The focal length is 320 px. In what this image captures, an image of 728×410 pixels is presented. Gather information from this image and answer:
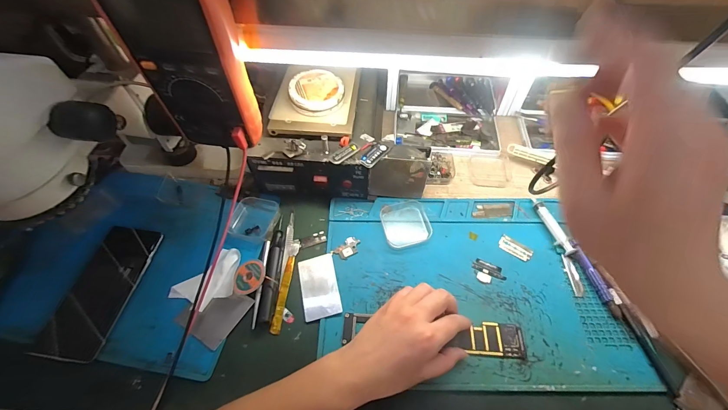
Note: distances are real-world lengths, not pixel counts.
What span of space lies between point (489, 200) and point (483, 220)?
35 millimetres

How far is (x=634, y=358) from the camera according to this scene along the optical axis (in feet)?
1.154

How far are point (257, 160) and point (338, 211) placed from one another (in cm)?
12.9

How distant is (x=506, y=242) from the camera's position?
0.436 metres

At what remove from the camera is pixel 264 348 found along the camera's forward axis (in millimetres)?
366

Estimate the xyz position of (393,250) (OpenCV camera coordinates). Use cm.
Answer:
(3.9, 6.1, 42.6)

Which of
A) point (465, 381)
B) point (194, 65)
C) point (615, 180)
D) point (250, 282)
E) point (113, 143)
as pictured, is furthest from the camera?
point (113, 143)

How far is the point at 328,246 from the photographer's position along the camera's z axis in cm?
43.4

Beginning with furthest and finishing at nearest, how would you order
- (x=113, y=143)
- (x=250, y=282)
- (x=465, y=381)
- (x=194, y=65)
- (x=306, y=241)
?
(x=113, y=143) → (x=306, y=241) → (x=250, y=282) → (x=465, y=381) → (x=194, y=65)

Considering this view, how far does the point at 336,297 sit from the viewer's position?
391mm

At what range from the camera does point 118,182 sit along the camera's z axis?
0.464 metres

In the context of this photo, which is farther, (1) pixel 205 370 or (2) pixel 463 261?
(2) pixel 463 261

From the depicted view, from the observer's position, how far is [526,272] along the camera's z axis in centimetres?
41.2

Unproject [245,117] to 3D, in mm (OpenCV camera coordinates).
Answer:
(-116, -86, 314)

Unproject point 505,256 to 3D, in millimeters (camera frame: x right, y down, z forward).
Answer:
(188, 67, 425)

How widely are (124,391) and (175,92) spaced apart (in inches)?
12.55

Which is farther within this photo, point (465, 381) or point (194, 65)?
point (465, 381)

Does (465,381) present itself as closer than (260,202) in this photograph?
Yes

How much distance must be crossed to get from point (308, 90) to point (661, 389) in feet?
1.698

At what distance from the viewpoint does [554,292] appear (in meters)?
0.395

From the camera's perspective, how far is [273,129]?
420mm

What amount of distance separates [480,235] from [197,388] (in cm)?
38.4

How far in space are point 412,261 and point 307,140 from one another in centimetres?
21.2
